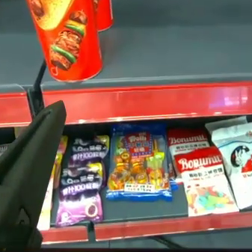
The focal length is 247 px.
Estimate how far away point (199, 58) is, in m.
0.317
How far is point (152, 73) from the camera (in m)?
0.293
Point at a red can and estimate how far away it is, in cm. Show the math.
Position in the image: (65, 27)
Edges: (37, 34), (95, 24)
Apparent span = sqrt((95 - 37)^2 + (34 - 24)^2) = 59 px
Real span: about 6.0 cm
Distance = focal length * real span / apparent span = 247 * 6.0 / 59 = 25.1 cm
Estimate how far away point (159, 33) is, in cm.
36.6
